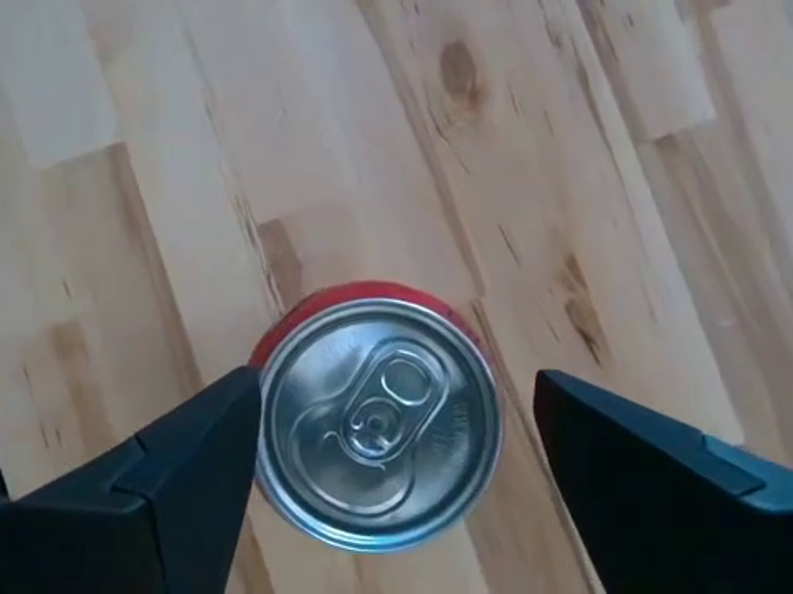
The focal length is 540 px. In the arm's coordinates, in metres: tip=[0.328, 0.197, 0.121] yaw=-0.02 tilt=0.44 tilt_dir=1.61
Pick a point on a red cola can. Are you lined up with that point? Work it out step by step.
Red cola can: at (377, 418)
Spot straight below the gripper: (410, 387)
Gap right in the picture ≈ -0.008 m
Gap up in the picture ≈ -0.007 m
Picture right, in the arm's axes = (cos(yaw), sin(yaw)) = (cos(-0.02), sin(-0.02)) = (1.000, -0.020)
Picture up, in the arm's axes = (-sin(yaw), cos(yaw)) = (0.020, 1.000)
Move = gap right * picture right + gap up * picture up = -0.008 * (1.000, -0.020) + (-0.007) * (0.020, 1.000) = (-0.008, -0.007) m
Target = tip + move = (0.328, 0.197) + (-0.008, -0.007) = (0.320, 0.190) m
Length of the move = sqrt((-0.008)^2 + (-0.007)^2) = 0.011 m
Lined up (within 0.02 m)? 0.011 < 0.02, so yes
